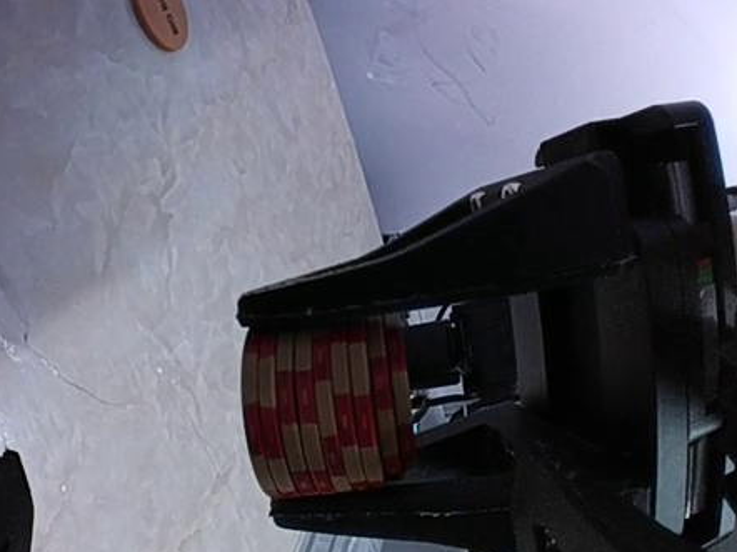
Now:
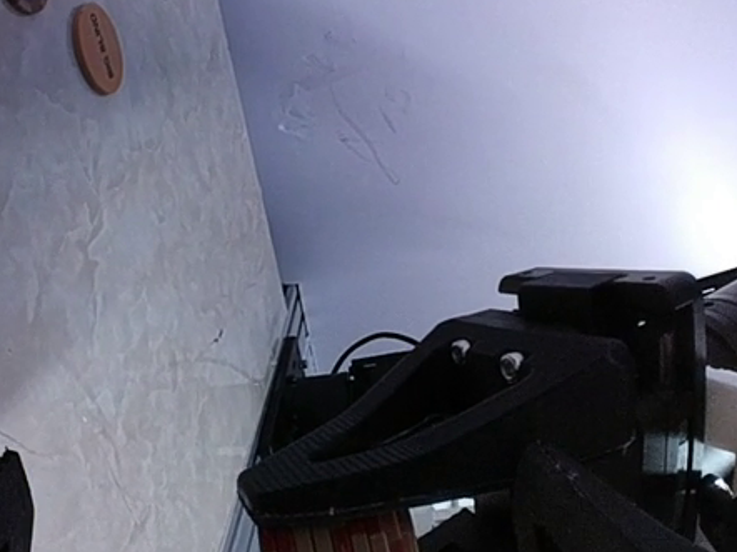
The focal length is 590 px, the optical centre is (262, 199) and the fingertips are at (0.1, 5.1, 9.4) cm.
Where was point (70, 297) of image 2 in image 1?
[143, 250]
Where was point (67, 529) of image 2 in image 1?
[142, 479]
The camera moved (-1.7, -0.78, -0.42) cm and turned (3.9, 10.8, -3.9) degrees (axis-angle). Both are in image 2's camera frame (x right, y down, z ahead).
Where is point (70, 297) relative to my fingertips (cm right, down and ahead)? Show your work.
Match in image 1: (143, 250)
Lens distortion: too large to triangulate
Estimated depth ≈ 22.6 cm
Right of the camera ≈ -7.7 cm
Down from the camera ≈ 3.9 cm
From the fingertips = (right, down, depth) - fingertips = (-7.7, 3.9, 22.6) - (0.1, 5.1, 9.4) = (-7.8, -1.2, 13.2) cm
If I closed now, would that point be between the fingertips? no
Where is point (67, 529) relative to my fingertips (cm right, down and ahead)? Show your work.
Match in image 1: (142, 479)
Lens distortion: too large to triangulate
Estimated depth ≈ 18.4 cm
Right of the camera ≈ -7.1 cm
Down from the camera ≈ 12.0 cm
From the fingertips = (right, down, depth) - fingertips = (-7.1, 12.0, 18.4) - (0.1, 5.1, 9.4) = (-7.2, 6.9, 9.0) cm
If I closed now, would that point be between the fingertips? no
